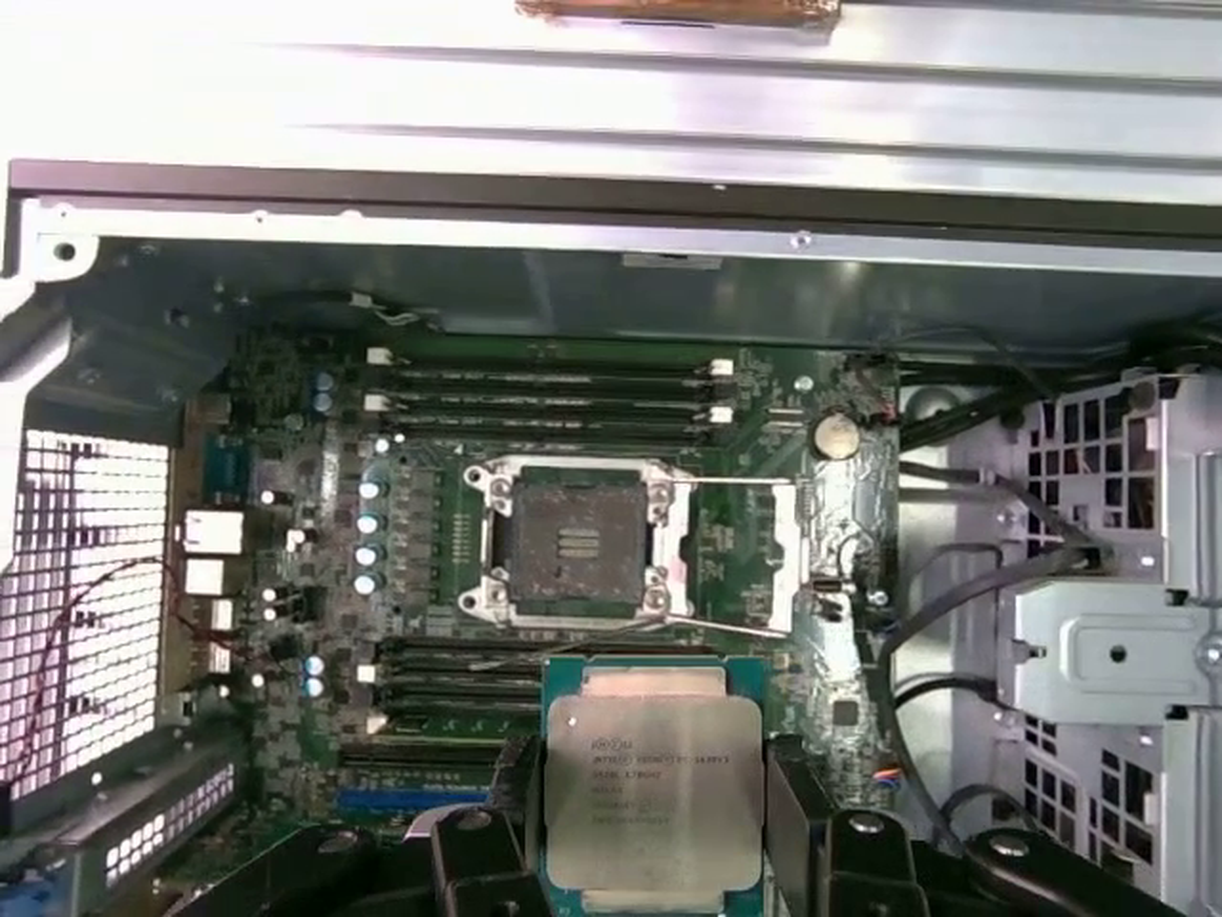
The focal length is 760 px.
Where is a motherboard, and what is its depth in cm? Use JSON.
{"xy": [472, 507], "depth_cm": 33.7}
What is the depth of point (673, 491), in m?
0.333
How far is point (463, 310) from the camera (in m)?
0.311
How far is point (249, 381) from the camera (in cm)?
33.9
